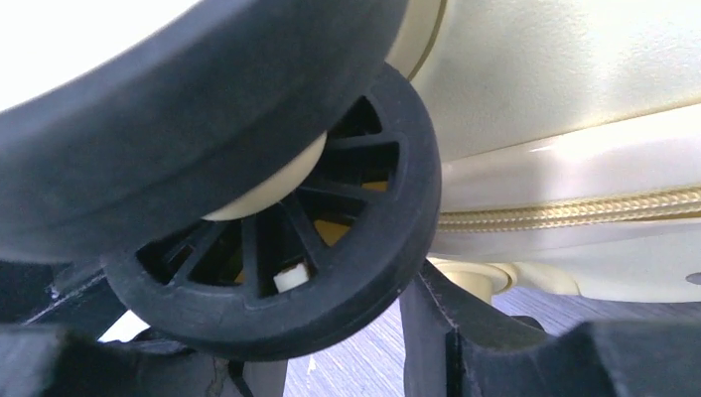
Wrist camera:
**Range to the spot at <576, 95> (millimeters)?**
That's 110 millimeters.

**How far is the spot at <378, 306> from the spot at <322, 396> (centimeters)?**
About 37.0 centimeters.

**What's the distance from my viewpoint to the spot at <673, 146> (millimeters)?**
That's 107 millimeters.

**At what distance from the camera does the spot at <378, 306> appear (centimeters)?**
Its depth is about 6.1 centimeters.

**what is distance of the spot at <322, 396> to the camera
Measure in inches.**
15.4 inches or so.

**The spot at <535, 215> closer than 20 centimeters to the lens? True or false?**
true

